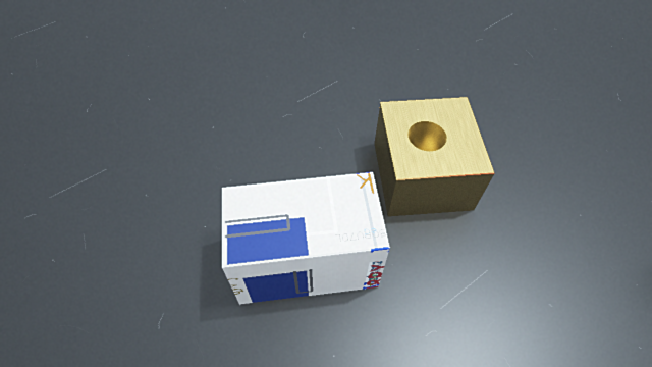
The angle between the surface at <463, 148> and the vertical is 90 degrees.
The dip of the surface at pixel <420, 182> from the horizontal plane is 88 degrees.
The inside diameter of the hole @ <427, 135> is 26 millimetres.
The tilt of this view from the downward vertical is 34 degrees.
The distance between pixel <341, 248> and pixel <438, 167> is 89 millimetres.
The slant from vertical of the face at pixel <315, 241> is 90 degrees.
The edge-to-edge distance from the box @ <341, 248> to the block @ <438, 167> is 17 millimetres.
